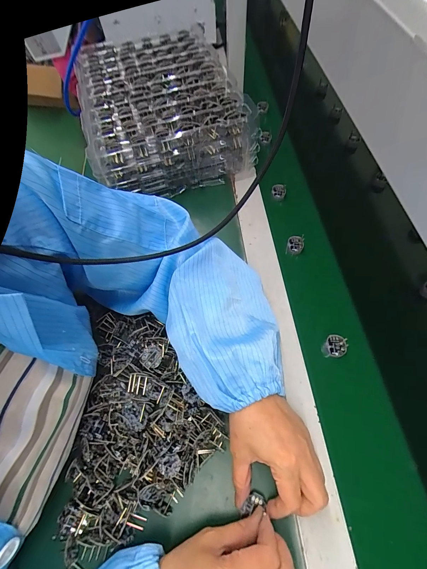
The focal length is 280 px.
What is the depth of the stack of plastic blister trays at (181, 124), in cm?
57.1
